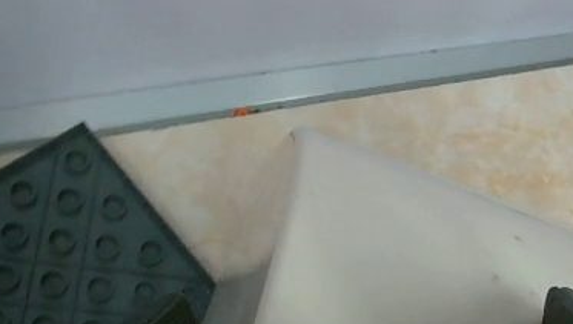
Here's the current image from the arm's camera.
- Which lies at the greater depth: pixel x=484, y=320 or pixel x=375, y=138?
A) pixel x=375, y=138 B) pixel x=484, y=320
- A
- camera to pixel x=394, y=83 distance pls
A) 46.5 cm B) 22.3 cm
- A
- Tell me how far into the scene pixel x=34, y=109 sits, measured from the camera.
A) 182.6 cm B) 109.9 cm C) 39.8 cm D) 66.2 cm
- C
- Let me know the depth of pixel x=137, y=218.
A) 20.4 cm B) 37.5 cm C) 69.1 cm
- B
